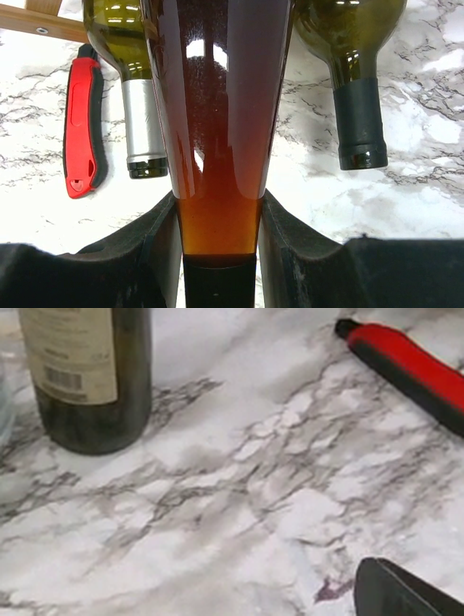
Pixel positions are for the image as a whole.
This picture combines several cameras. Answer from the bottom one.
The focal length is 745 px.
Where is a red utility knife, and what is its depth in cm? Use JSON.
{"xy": [440, 388], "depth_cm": 48.5}
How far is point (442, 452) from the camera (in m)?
0.478
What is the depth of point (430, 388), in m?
0.486
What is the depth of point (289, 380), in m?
0.515
